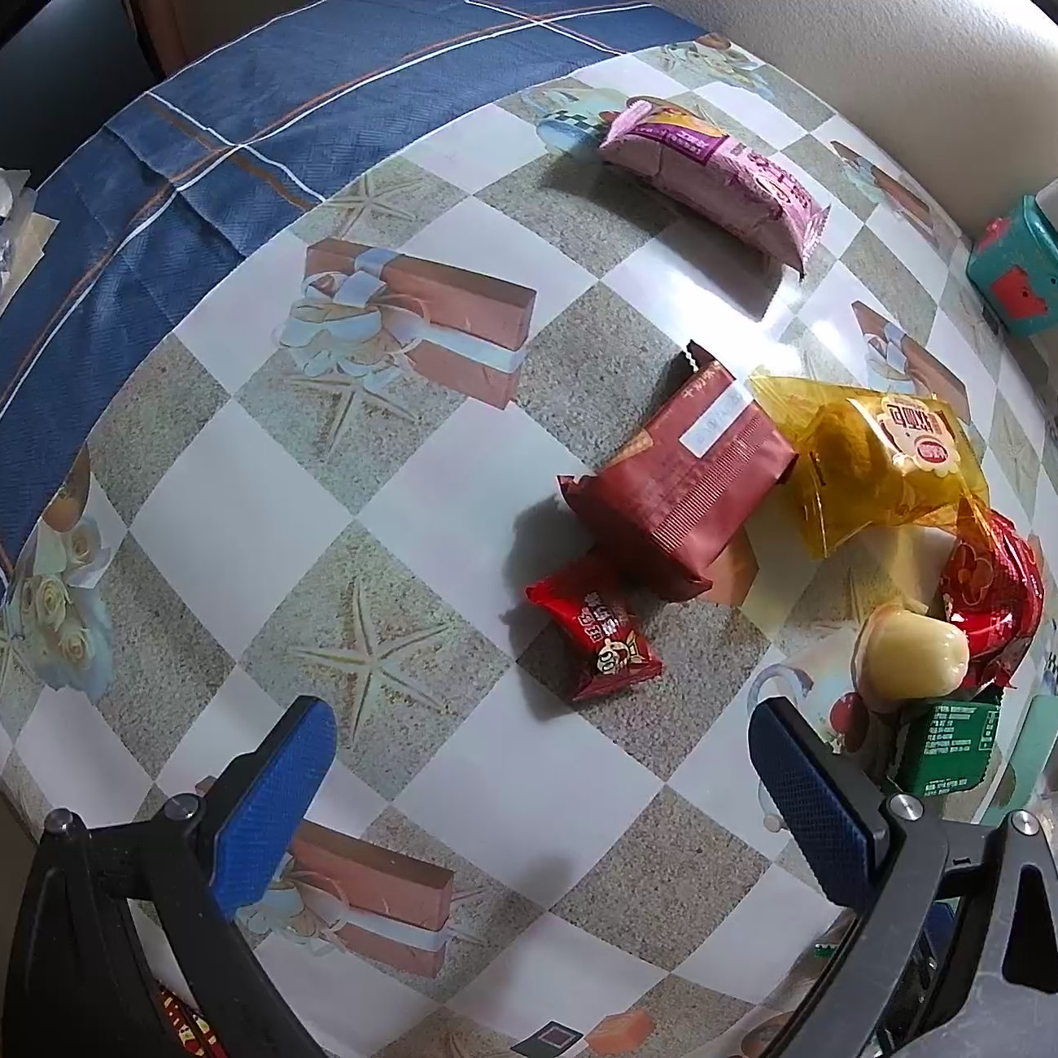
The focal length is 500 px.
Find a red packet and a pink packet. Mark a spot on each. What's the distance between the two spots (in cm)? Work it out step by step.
Red packet: at (583, 601), depth ~ 14.2 cm
Pink packet: at (661, 141), depth ~ 14.2 cm
Gap across the image ~ 18.1 cm
Depth gap = 14.2 - 14.2 = 0.0 cm
Distance = sqrt(gap across the image**2 + depth gap**2) = sqrt(18.1**2 + 0.0**2) = 18.1 cm
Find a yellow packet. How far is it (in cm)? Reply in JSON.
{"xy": [877, 456], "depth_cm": 13.0}
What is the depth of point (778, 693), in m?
0.158
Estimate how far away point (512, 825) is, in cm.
14.2
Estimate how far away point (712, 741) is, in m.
0.154
